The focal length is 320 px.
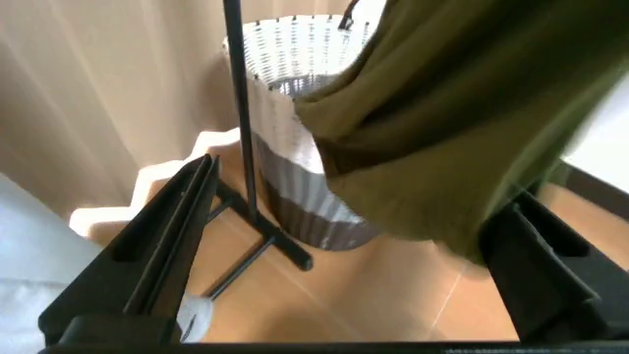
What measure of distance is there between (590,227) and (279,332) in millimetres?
907

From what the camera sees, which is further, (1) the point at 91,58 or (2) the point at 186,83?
(2) the point at 186,83

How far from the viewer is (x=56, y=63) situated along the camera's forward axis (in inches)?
18.63

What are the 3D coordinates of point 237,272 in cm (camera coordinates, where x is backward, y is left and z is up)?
(-71.0, 16.7, -21.2)

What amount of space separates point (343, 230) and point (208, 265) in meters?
0.31

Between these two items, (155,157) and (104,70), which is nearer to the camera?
(104,70)

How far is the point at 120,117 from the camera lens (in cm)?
60.1

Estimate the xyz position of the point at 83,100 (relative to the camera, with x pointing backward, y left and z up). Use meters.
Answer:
(-0.533, 0.386, 0.129)

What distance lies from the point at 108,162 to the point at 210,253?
0.28m

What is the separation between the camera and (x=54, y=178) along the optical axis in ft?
1.87

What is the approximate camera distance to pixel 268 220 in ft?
2.60

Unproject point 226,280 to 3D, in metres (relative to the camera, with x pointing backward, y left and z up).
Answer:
(-0.698, 0.188, -0.226)

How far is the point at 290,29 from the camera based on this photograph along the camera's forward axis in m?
0.54

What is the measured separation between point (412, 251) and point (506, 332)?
26.2 cm

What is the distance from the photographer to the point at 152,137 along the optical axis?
27.10 inches

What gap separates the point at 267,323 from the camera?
67.5 centimetres

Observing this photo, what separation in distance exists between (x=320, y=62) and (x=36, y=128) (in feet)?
1.60

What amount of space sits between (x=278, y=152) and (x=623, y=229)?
3.375 feet

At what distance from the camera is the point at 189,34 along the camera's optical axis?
24.02 inches

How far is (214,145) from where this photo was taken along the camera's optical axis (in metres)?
0.85
